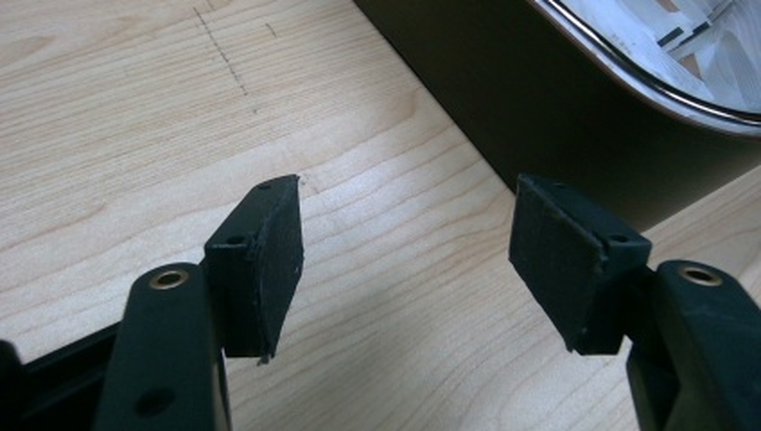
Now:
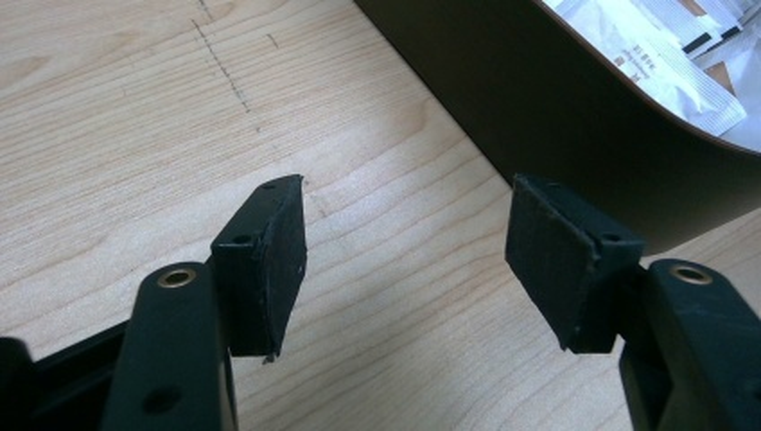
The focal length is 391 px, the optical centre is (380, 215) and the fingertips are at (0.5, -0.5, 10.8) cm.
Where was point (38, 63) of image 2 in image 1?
[42, 43]
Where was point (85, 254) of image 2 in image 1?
[84, 221]
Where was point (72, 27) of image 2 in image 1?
[76, 10]
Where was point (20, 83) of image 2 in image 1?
[24, 60]
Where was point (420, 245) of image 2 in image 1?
[409, 221]
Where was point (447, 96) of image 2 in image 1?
[438, 86]
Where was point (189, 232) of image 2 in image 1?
[186, 203]
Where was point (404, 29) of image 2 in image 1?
[397, 22]
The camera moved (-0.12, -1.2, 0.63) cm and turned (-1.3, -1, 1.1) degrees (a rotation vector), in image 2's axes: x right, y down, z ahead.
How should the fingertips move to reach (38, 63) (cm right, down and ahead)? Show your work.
Same point in image 1: (42, 43)
Lens distortion: small
Corrected for the turn = (42, 43) rotated by (1.3, 1, -1.1) degrees = (47, 41)
Disparity in y = 41 − 63 = -22 px
Pixels from centre = 41 − 215 = -174 px
Depth = (focal length × move down − pixels from centre × move ahead) / disparity = (391 × (-1.2) − (-174) × 0.63) / (-22) = (-469.2 − (-109.62)) / (-22) = -359.58 / (-22) = 16.3 cm
Right of the camera ≈ -14.4 cm
Down from the camera ≈ -6.4 cm
From the fingertips = (right, down, depth) − fingertips = (-14.4, -6.4, 16.3) − (0.5, -0.5, 10.8) = (-14.9, -5.9, 5.5) cm
Between the fingers? no
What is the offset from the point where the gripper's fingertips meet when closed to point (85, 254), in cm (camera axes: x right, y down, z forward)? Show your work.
Same point in image 1: (84, 221)
Lens distortion: small
Corrected for the turn = (84, 221) rotated by (1.3, 1, -1.1) degrees = (95, 218)
Disparity in y = 218 − 254 = -36 px
Pixels from centre = 218 − 215 = 3 px
Depth = (focal length × move down − pixels from centre × move ahead) / disparity = (391 × (-1.2) − 3 × 0.63) / (-36) = (-469.2 − 1.89) / (-36) = -471.09 / (-36) = 13.1 cm
Right of the camera = (x − centre x) × depth / focal length = (85 − 380) × 13.1 / 391 = -9.9 cm
Down from the camera = (y − centre y) × depth / focal length = (254 − 215) × 13.1 / 391 = 1.3 cm
From the fingertips = (right, down, depth) − fingertips = (-9.9, 1.3, 13.1) − (0.5, -0.5, 10.8) = (-10.4, 1.8, 2.3) cm
Between the fingers? no
